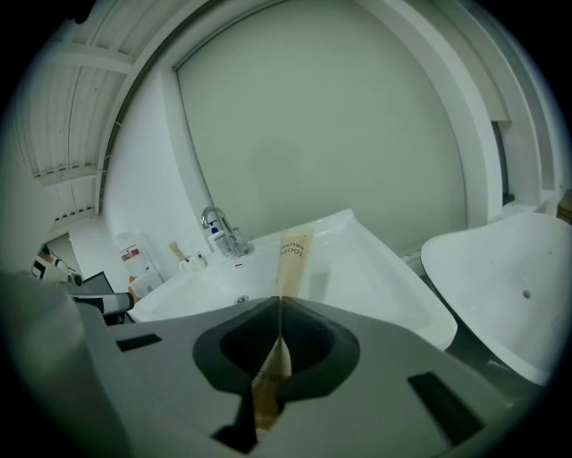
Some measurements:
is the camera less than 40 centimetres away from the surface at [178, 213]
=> No
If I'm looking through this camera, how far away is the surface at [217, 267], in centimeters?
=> 59.4 centimetres
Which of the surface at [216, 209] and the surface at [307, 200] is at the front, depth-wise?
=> The surface at [216, 209]
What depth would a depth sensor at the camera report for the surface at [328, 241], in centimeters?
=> 44.7 centimetres
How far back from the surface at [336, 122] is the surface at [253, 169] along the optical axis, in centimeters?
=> 16.0 centimetres
